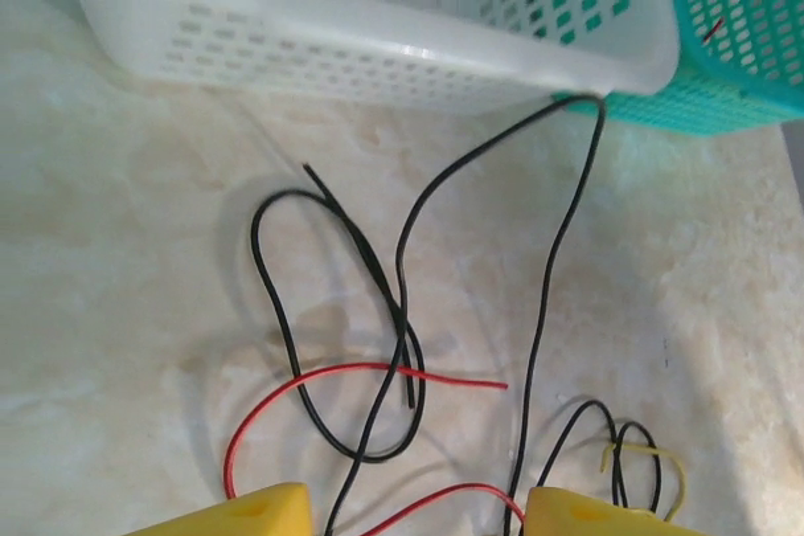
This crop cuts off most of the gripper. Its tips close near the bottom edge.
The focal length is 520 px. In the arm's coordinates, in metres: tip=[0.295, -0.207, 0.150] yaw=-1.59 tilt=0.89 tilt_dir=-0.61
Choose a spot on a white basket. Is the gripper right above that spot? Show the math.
White basket: at (456, 56)
Spot straight below the gripper: (224, 480)
Error right in the picture: about 0.030 m
Error up in the picture: about 0.131 m
Picture right, in the arm's axes = (cos(yaw), sin(yaw)) = (cos(-1.59), sin(-1.59)) = (-0.019, -1.000)
Picture up, in the arm's axes = (-sin(yaw), cos(yaw)) = (1.000, -0.019)
Move = error right * picture right + error up * picture up = 0.030 * (-0.019, -1.000) + 0.131 * (1.000, -0.019) = (0.130, -0.032) m
Goal = tip + move = (0.295, -0.207) + (0.130, -0.032) = (0.425, -0.239) m
Distance to move = sqrt(0.130^2 + (-0.032)^2) = 0.134 m
Lined up (within 0.02 m)? 0.134 >= 0.02, so no
